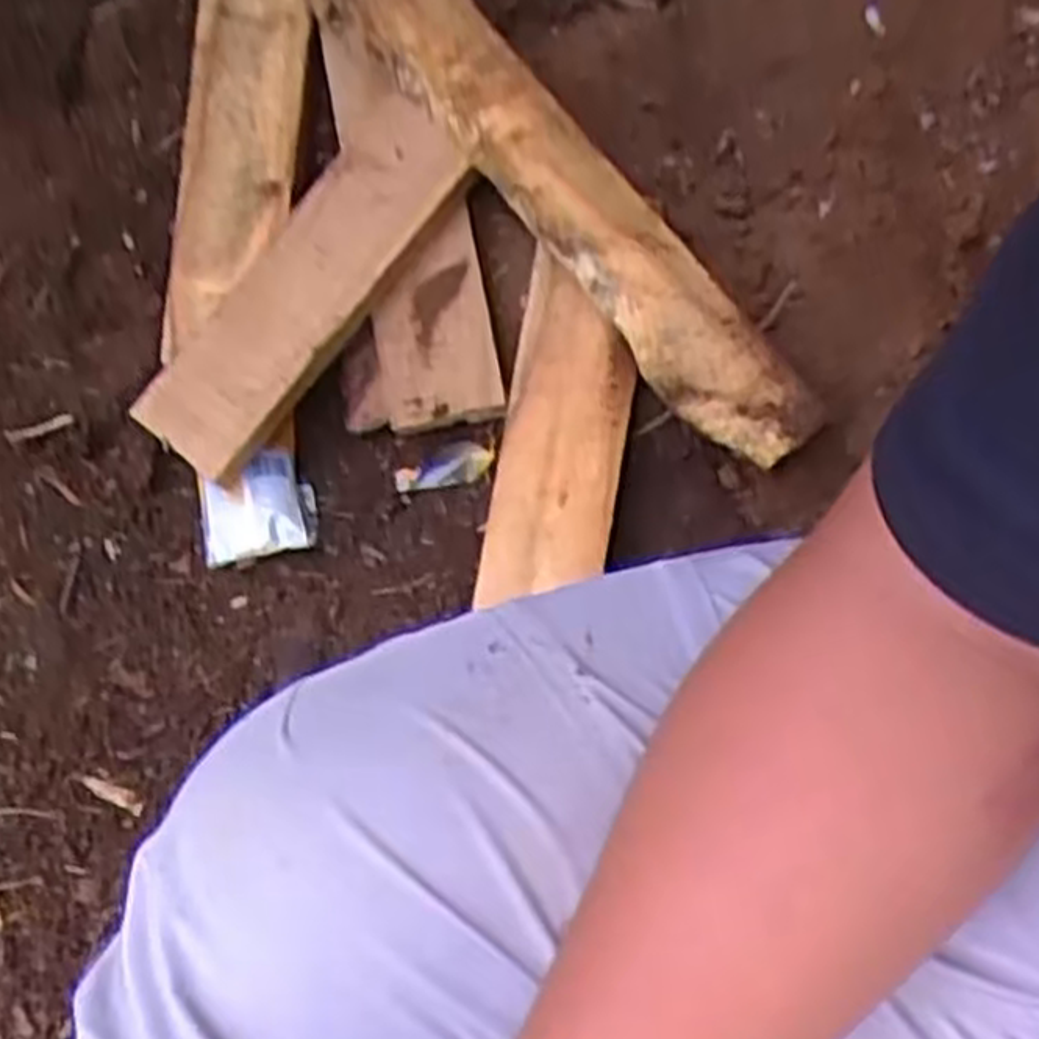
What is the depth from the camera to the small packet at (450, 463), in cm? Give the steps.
Edges: (394, 475), (494, 457)
Real span parallel to the image plane ≈ 5.5 cm
Span in pixels = √((494 - 394)² + (475 - 457)²) = 102 px
Focal length ≈ 1190 px
Depth = focal length × real span / span in pixels = 1190 × 5.5 / 102 = 64.2 cm
